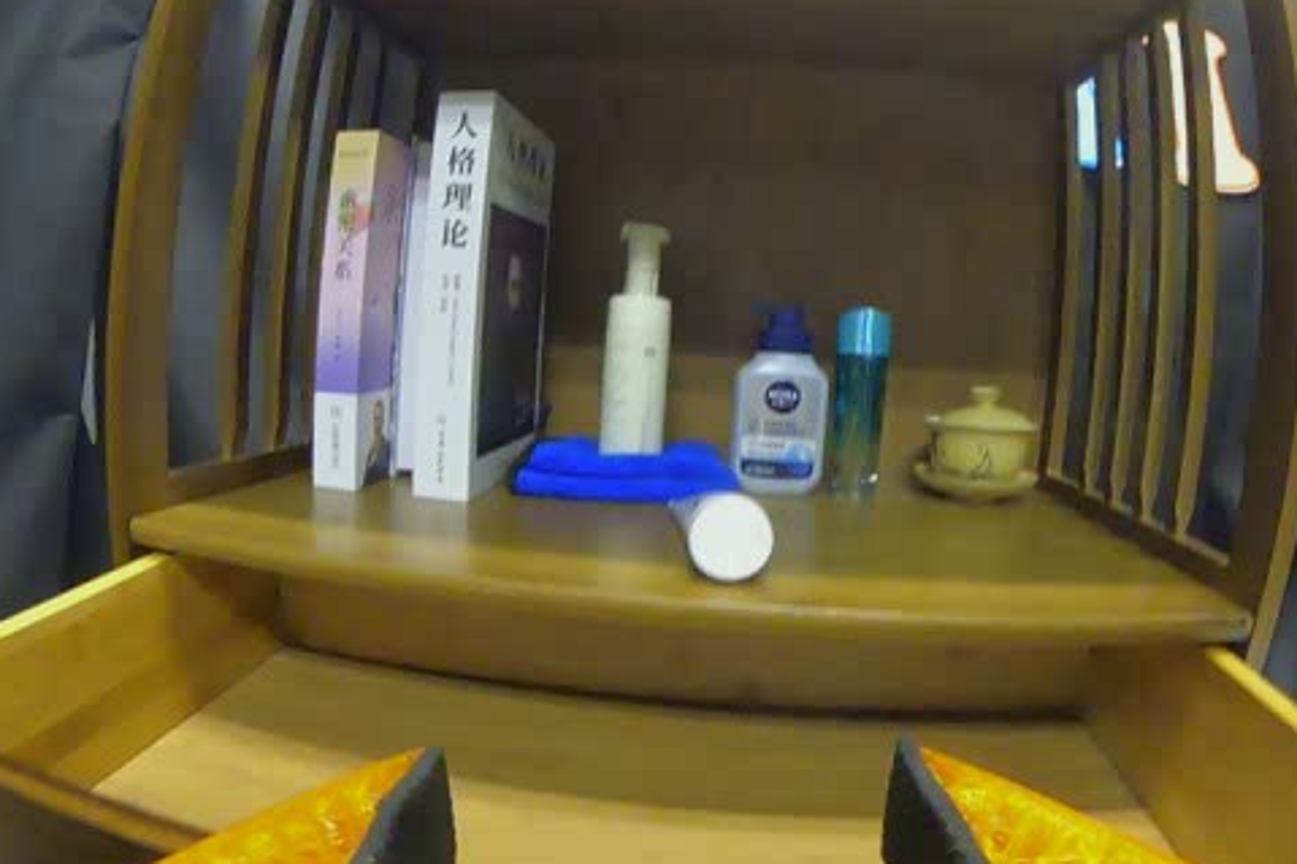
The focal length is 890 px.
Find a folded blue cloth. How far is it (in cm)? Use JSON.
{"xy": [624, 472], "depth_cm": 53.2}
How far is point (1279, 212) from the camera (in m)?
0.321
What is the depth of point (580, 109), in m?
0.682
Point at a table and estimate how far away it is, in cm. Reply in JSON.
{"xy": [986, 562], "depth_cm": 42.5}
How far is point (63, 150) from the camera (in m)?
0.782
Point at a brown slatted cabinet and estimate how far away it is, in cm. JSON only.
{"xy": [718, 220], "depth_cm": 67.9}
